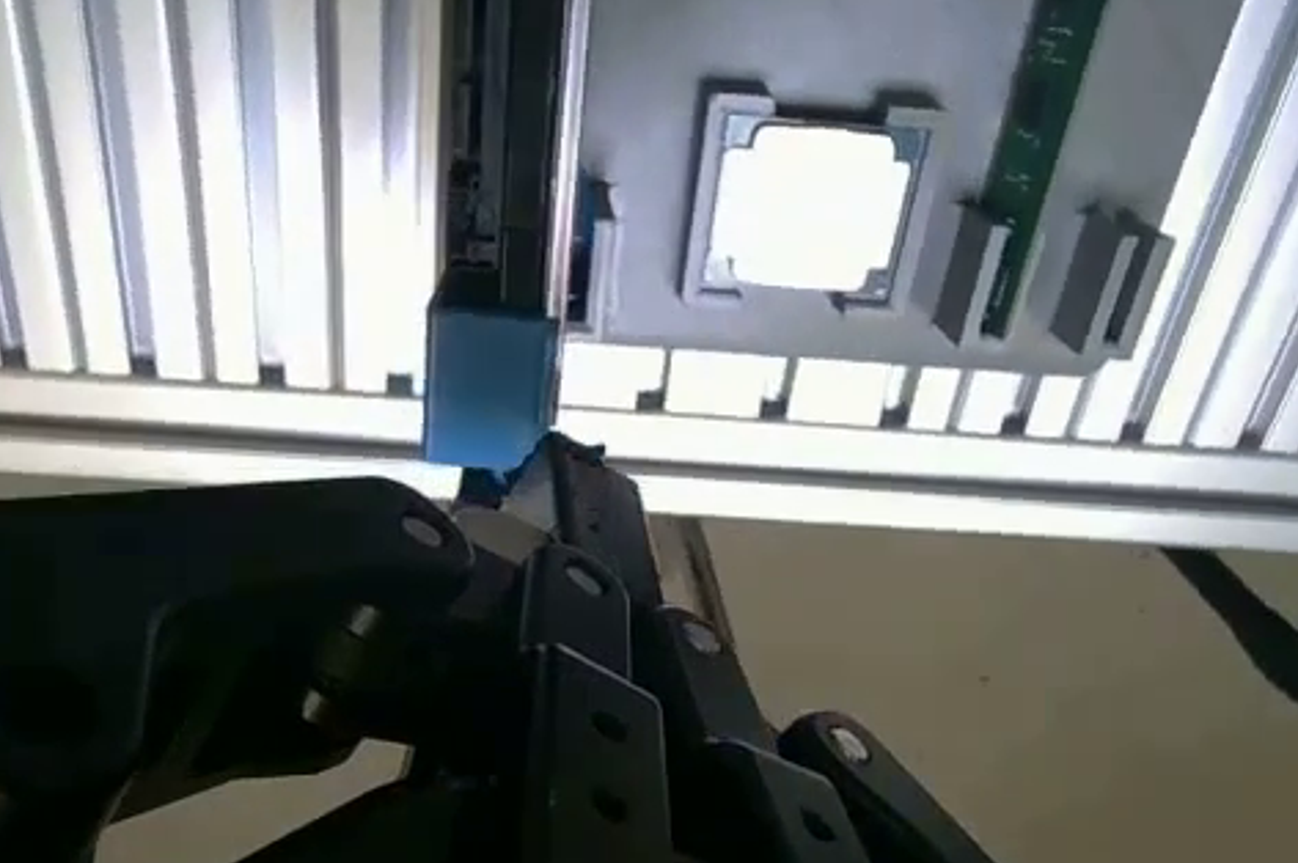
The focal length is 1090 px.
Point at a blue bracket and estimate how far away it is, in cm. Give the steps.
Pixel: (488, 397)
Endpoints: (481, 467), (496, 311)
Apparent size = √((496 - 481)² + (467 - 311)²) = 157 px
Physical size ≈ 2.7 cm
Depth = focal length · physical size / apparent size = 1090 · 2.7 / 157 = 18.7 cm
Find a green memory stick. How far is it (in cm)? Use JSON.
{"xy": [1065, 31], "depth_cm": 27.3}
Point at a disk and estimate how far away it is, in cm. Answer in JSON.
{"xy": [499, 144], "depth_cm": 15.8}
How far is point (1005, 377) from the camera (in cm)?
34.6
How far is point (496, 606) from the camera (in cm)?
11.6
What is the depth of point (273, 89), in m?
0.30
